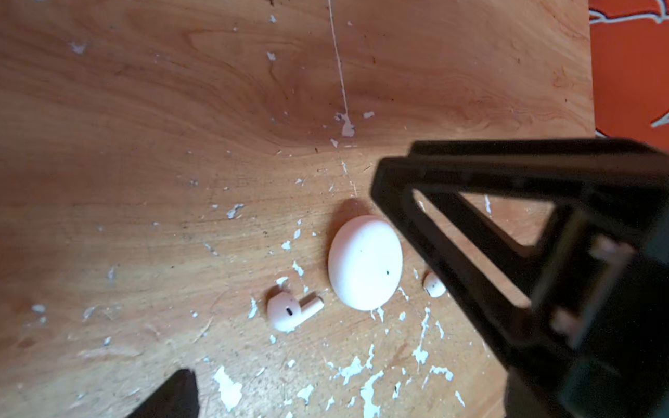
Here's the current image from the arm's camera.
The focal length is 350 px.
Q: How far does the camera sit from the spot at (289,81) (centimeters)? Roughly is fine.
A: 18 cm.
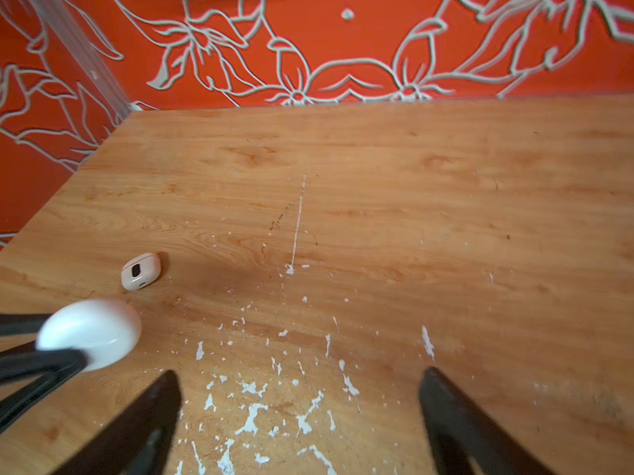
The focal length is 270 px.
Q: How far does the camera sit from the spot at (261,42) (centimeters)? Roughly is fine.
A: 52 cm.
